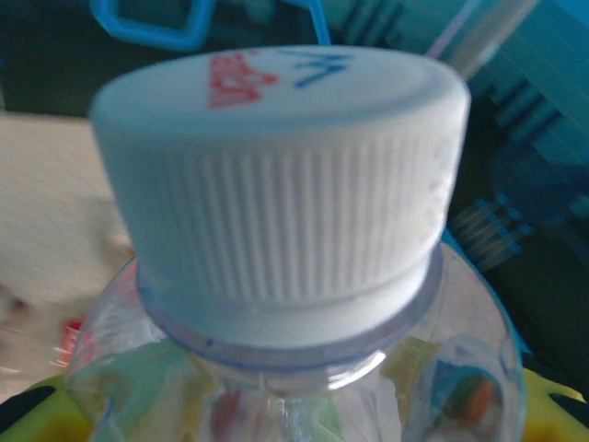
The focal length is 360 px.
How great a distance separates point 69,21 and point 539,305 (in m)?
0.866

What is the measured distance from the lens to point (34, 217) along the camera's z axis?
0.414 metres

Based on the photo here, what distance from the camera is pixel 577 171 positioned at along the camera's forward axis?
0.608 meters

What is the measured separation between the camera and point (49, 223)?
418 mm

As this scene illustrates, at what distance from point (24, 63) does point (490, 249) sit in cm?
83.7

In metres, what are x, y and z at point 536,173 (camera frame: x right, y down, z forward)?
(0.450, -0.087, 0.660)

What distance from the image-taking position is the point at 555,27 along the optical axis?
618 millimetres

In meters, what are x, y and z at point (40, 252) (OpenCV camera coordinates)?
(-0.283, 0.036, 0.395)

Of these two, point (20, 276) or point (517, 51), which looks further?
point (517, 51)

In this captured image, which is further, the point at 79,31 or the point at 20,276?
the point at 79,31

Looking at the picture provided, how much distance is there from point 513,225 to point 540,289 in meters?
0.129

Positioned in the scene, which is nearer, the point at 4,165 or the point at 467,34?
the point at 4,165

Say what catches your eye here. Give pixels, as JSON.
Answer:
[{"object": "held bottle", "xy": [294, 387]}]

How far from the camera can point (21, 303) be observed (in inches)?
12.40

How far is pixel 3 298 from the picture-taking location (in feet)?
0.986

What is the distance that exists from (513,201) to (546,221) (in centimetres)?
6.9

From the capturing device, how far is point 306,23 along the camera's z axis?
54.8 centimetres

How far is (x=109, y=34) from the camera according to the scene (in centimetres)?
45.1
